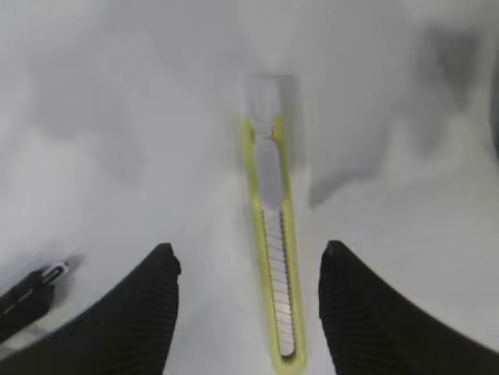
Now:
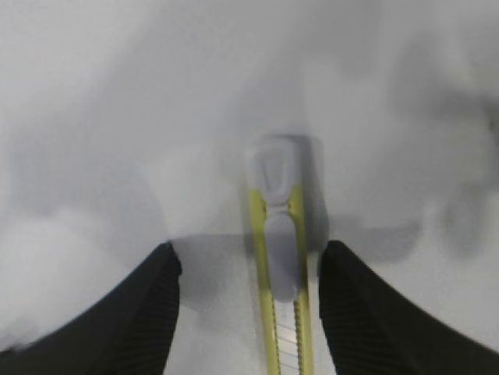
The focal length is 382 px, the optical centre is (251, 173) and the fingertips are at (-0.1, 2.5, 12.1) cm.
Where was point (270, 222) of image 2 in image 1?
[257, 146]
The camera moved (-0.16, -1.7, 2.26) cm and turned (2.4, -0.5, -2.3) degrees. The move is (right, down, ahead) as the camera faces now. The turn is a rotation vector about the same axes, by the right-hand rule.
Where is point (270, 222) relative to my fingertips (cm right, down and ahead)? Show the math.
Same point in image 1: (257, 146)
Lens distortion: small
Corrected for the turn = (257, 146) rotated by (-2.4, 0.5, 2.3) degrees = (261, 162)
Parallax in y = 162 - 222 = -60 px
Pixels from centre = 162 - 173 = -11 px
Depth = (focal length * move down - pixels from centre * move ahead) / parallax = (382 * (-1.7) - (-11) * 2.26) / (-60) = (-649.4 - (-24.86)) / (-60) = -624.54 / (-60) = 10.4 cm
Right of the camera = (x - centre x) * depth / focal length = (270 - 251) * 10.4 / 382 = 0.5 cm
Down from the camera = (y - centre y) * depth / focal length = (222 - 173) * 10.4 / 382 = 1.3 cm
From the fingertips = (right, down, depth) - fingertips = (0.5, 1.3, 10.4) - (-0.1, 2.5, 12.1) = (0.6, -1.2, -1.7) cm
If I closed now, would that point be between the fingertips? no
